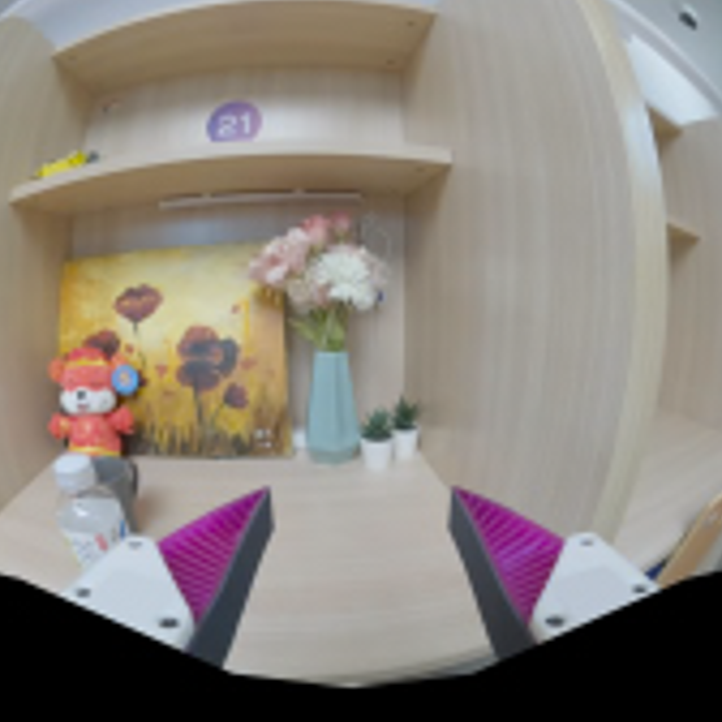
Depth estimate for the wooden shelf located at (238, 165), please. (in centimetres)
The range from the camera to the wooden shelf located at (238, 165) is 48 centimetres.
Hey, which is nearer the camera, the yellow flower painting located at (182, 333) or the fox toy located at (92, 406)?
Out of the yellow flower painting located at (182, 333) and the fox toy located at (92, 406), closest to the camera is the fox toy.
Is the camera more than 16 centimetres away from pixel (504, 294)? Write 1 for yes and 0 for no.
1
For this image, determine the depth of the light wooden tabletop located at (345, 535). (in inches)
From the lens, the light wooden tabletop located at (345, 535) is about 18 inches away.
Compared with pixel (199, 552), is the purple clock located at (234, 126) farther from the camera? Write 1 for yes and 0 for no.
1
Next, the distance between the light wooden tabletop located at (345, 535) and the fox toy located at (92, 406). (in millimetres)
The direct distance between the light wooden tabletop located at (345, 535) and the fox toy located at (92, 406) works out to 468 millimetres.
